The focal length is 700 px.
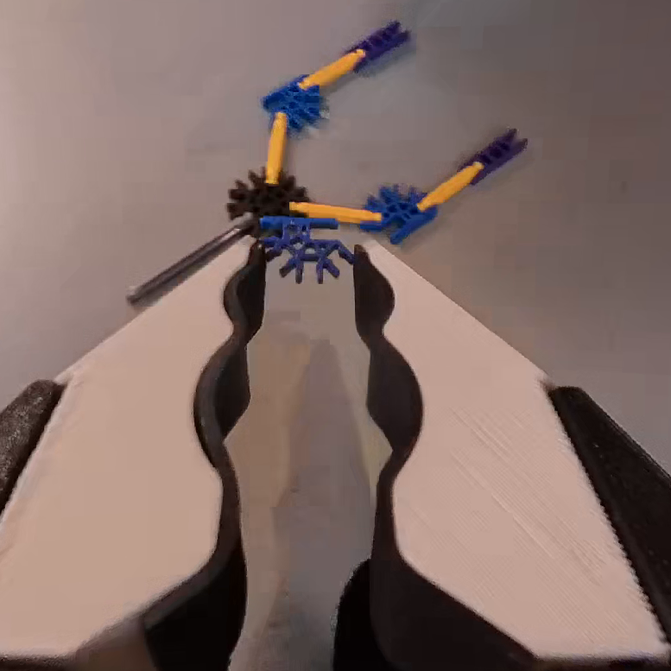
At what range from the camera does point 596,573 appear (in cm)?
7.2

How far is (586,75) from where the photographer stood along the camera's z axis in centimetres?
22.7

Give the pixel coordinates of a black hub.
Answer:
(265, 198)

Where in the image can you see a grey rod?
(185, 268)

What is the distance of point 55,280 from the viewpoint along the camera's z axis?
18.1 centimetres

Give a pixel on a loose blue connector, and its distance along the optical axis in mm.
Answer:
[303,247], 152 mm

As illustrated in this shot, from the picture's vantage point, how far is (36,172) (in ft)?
0.631

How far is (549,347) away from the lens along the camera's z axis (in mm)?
189

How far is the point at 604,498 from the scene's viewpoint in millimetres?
80

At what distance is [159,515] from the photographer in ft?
0.251

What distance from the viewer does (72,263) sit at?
0.183 metres

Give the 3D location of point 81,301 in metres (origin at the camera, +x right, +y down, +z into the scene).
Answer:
(-0.067, -0.009, 0.179)
